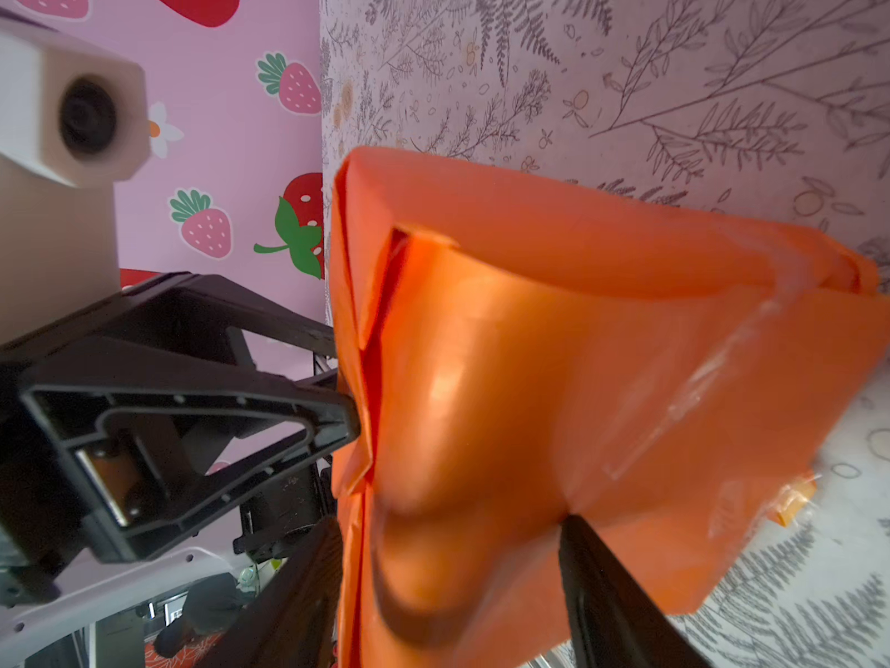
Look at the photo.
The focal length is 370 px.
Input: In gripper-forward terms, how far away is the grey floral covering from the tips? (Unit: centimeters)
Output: 7.6
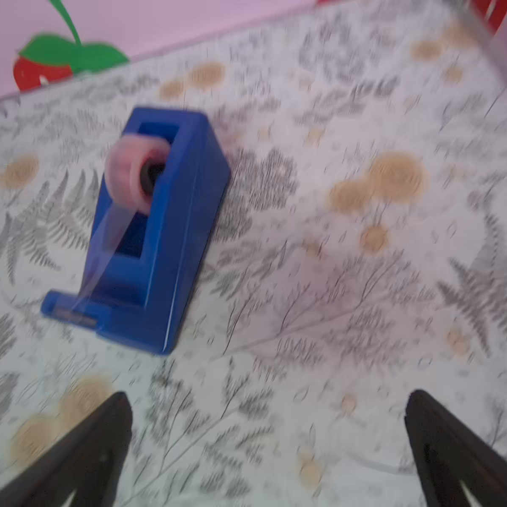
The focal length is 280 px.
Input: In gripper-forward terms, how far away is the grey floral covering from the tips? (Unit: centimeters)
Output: 11.9
